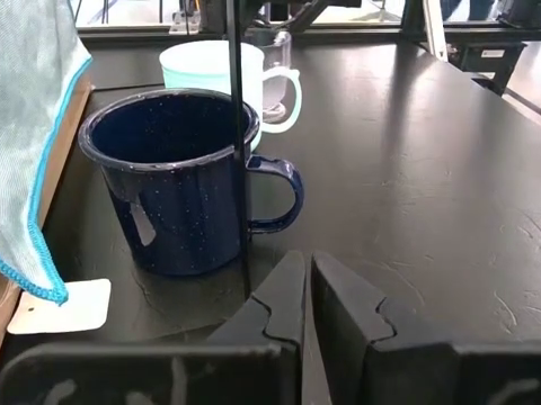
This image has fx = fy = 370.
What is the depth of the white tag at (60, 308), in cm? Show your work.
Real size ~ 5.3 cm
Endpoints: (15, 313), (108, 303)
Apparent size = sqrt((108 - 15)**2 + (313 - 303)**2) = 94 px
Distance from the camera = focal length * real size / apparent size = 370 * 5.3 / 94 = 20.9 cm
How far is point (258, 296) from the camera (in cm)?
7.5
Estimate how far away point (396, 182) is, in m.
0.324
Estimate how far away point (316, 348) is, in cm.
20.3
